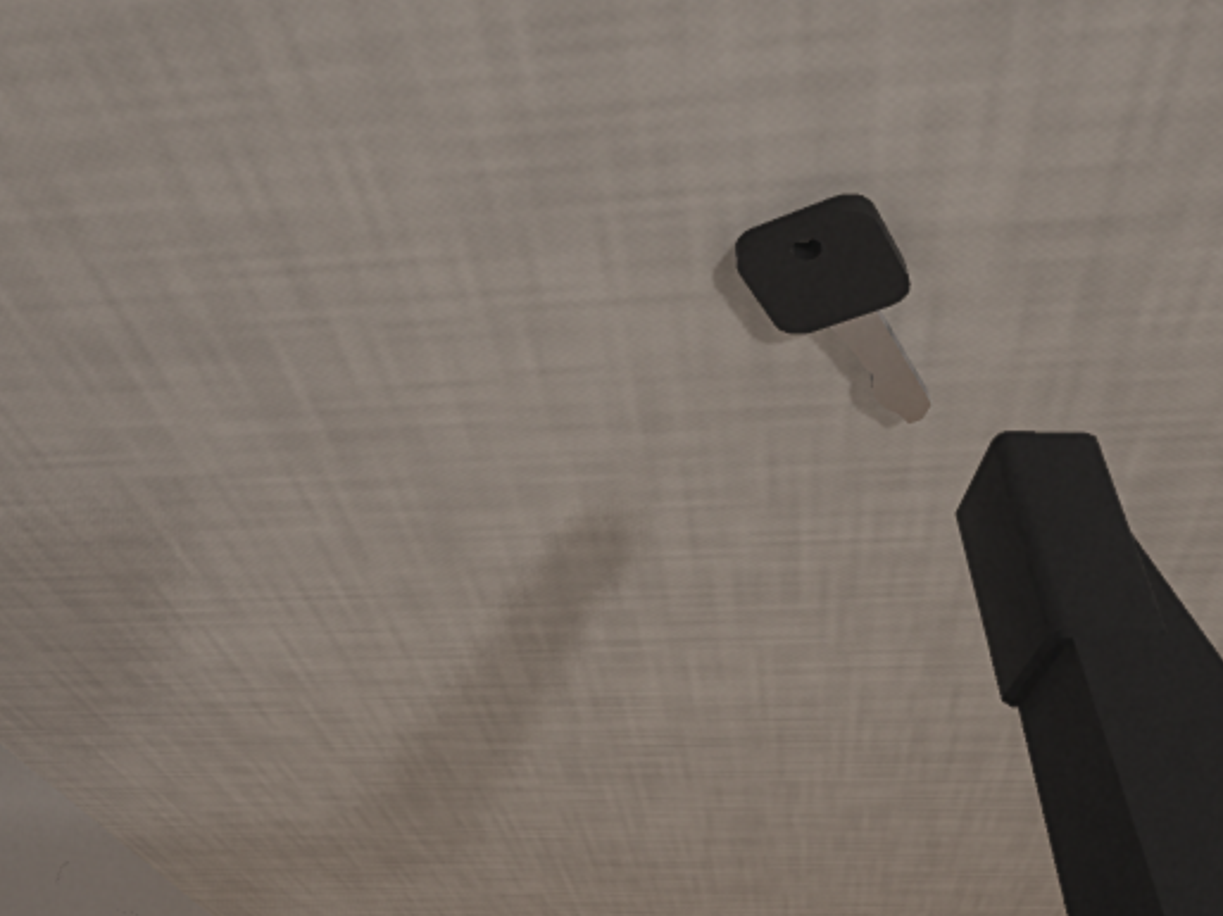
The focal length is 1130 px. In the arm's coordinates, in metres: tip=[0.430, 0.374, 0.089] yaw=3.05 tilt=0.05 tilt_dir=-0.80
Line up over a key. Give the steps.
Key: at (838, 289)
Going straight down, the gripper lands at: (506, 133)
Error right in the image ≈ 0.045 m
Error up in the image ≈ -0.022 m
Image right, in the arm's axes = (cos(yaw), sin(yaw)) = (cos(3.05), sin(3.05)) = (-0.996, 0.091)
Image up, in the arm's axes = (-sin(yaw), cos(yaw)) = (-0.091, -0.996)
Move = error right · image right + error up · image up = 0.045 · (-0.996, 0.091) + (-0.022) · (-0.091, -0.996) = (-0.043, 0.026) m
New position = tip + move = (0.430, 0.374) + (-0.043, 0.026) = (0.387, 0.400) m
Distance to move = √((-0.043)² + 0.026²) = 0.050 m
Lined up already (within 0.02 m)? 0.050 ≥ 0.02, so no
